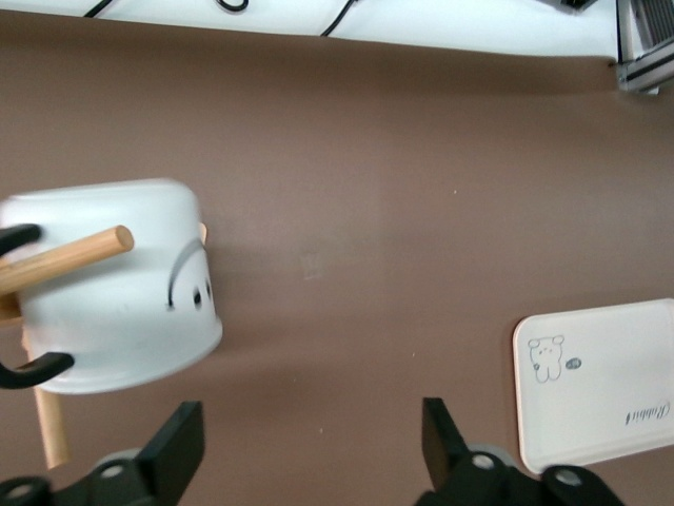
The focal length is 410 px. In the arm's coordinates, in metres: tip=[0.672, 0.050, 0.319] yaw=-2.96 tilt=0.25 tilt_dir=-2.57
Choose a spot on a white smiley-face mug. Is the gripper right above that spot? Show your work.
White smiley-face mug: at (134, 318)
Where the gripper would land: (268, 314)
Gap right in the image ≈ -0.076 m
Gap up in the image ≈ 0.036 m
Image right, in the arm's axes = (cos(yaw), sin(yaw)) = (cos(-2.96), sin(-2.96)) = (-0.984, -0.181)
Image up, in the arm's axes = (-sin(yaw), cos(yaw)) = (0.181, -0.984)
Move = gap right * image right + gap up * image up = -0.076 * (-0.984, -0.181) + 0.036 * (0.181, -0.984) = (0.081, -0.022) m
Target = tip + move = (0.672, 0.050) + (0.081, -0.022) = (0.753, 0.028) m
Length of the move = sqrt(0.081^2 + (-0.022)^2) = 0.084 m
Lined up (within 0.02 m)? 0.084 >= 0.02, so no
